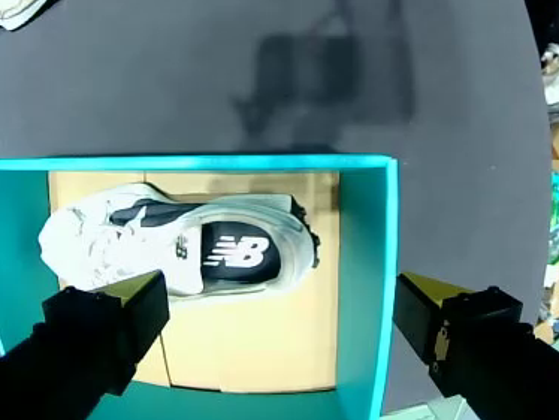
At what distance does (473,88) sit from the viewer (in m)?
0.328

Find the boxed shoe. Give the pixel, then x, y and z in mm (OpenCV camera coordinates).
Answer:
(181, 239), at (-78, 25, 244)

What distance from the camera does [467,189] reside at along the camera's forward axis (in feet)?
1.128

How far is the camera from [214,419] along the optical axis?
30.6 cm

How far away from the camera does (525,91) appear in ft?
1.085

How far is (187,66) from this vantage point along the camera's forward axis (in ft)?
1.035

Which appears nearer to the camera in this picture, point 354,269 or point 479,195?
point 354,269

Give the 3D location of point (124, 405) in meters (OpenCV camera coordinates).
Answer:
(-0.193, 0.253, 0.306)

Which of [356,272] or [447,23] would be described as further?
[447,23]

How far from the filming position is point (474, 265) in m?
0.357

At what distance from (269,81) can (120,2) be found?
9.03 inches

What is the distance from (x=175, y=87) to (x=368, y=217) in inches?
9.61

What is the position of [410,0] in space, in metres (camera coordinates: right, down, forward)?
(0.166, -0.260, 0.311)

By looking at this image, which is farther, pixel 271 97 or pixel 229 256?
pixel 271 97

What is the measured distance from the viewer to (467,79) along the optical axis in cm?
32.6

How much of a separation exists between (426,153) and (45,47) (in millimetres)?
521

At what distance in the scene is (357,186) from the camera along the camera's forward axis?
27.4 centimetres

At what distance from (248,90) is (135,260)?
20.8 centimetres
